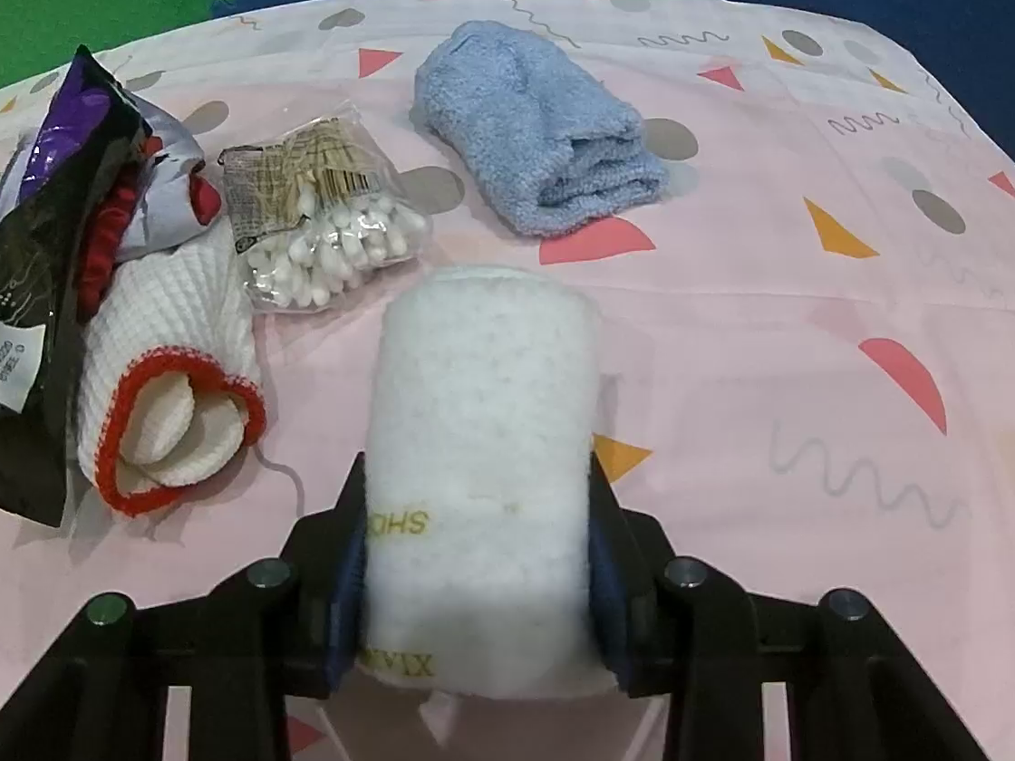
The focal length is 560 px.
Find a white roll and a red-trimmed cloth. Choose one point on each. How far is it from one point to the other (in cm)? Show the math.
White roll: pixel (483, 402), depth: about 9.6 cm
Red-trimmed cloth: pixel (171, 402), depth: about 11.3 cm
Difference in the image plane: about 7.0 cm
Depth difference = 11.3 - 9.6 = 1.7 cm
Total distance = sqrt(difference in the image plane^2 + depth difference^2) = sqrt(7.0^2 + 1.7^2) = 7.2 cm
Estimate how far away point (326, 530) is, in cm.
8.9
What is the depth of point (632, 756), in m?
0.084
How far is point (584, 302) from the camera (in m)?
0.110
